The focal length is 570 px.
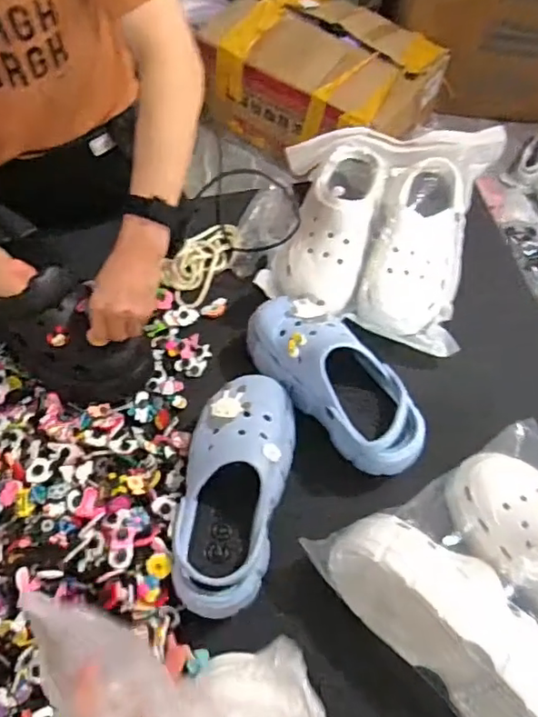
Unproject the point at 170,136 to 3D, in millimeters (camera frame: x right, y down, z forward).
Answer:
(-105, -237, 617)

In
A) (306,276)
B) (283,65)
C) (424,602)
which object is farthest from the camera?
(283,65)

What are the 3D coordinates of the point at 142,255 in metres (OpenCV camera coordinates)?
(-0.136, -0.110, 0.617)

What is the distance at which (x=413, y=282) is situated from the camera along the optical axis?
73.7 cm

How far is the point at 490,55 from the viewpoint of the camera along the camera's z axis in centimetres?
215.0

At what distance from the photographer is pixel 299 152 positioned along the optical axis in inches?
33.88

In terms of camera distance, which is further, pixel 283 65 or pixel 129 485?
pixel 283 65

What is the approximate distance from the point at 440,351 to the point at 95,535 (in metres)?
0.477

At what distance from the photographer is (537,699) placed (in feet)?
1.654

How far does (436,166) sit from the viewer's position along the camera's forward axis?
2.503 feet

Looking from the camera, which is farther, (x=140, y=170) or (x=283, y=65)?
(x=283, y=65)

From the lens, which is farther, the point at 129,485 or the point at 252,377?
the point at 252,377

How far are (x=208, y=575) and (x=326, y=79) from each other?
1594 millimetres

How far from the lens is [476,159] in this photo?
80.1 cm

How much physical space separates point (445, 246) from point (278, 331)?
0.268 metres

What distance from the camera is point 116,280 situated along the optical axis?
610mm

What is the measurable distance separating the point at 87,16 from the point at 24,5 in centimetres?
11.2

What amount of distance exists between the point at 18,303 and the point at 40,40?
276mm

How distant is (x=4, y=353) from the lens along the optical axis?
2.463 ft

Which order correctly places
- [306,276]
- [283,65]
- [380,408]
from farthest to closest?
[283,65], [306,276], [380,408]

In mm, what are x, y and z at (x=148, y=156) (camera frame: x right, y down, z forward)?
(-127, -214, 612)

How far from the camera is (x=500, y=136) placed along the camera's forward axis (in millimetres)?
775

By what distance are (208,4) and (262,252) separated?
1565mm
